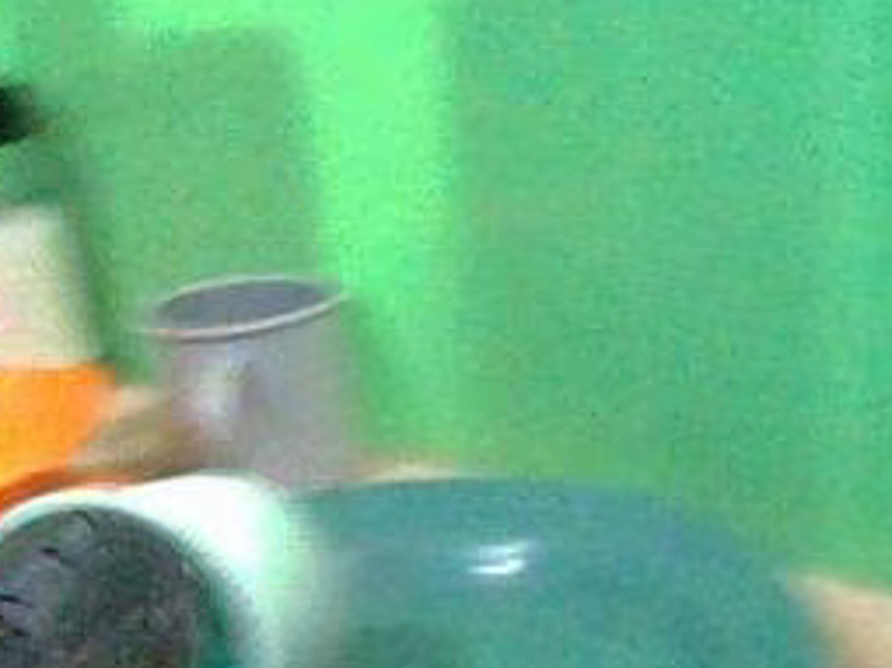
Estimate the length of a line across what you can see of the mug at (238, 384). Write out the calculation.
Actual span: about 6.8 cm
Edges: (168, 391), (349, 375)
Span in the image = sqrt((349 - 168)^2 + (391 - 375)^2) = 182 px
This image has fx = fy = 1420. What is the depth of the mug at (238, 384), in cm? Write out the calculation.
Depth = focal length * actual span / span in the image = 1420 * 6.8 / 182 = 53.1 cm
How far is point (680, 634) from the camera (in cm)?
38.4
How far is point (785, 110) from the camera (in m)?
0.410
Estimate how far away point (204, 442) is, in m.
0.516
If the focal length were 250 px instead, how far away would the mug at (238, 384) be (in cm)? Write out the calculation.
Depth = focal length * actual span / span in the image = 250 * 6.8 / 182 = 9.3 cm
